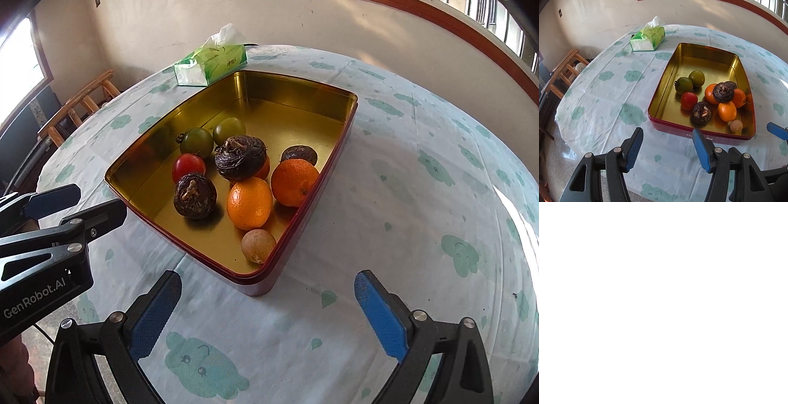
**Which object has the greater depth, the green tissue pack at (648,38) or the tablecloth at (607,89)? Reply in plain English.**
Between the green tissue pack at (648,38) and the tablecloth at (607,89), the one lying at greater depth is the green tissue pack.

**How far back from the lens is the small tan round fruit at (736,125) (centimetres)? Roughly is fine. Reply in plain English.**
The picture puts the small tan round fruit at (736,125) at a depth of 15 cm.

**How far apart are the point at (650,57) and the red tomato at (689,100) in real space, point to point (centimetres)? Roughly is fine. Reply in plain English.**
The distance from the point at (650,57) to the red tomato at (689,100) is 21 cm.

